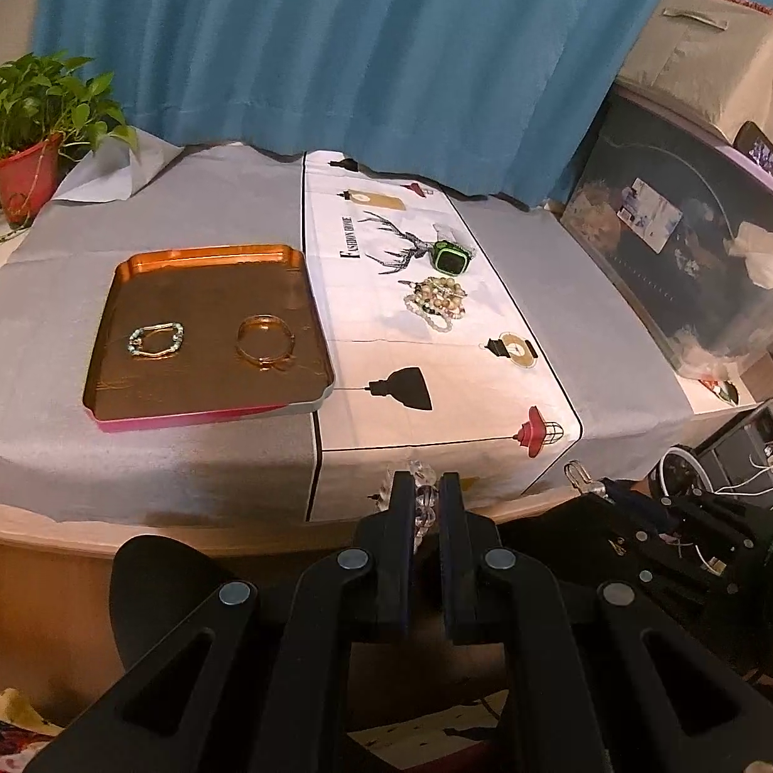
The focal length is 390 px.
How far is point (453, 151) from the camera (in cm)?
72.3
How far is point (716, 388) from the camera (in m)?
0.726
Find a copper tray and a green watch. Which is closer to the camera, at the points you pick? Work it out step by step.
Copper tray: pixel (198, 296), depth ≈ 38.8 cm
Green watch: pixel (453, 257), depth ≈ 56.3 cm
Depths: 38.8 < 56.3
Closer to the camera: copper tray
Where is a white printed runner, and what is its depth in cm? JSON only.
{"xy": [380, 346], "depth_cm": 43.6}
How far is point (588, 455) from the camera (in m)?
0.521
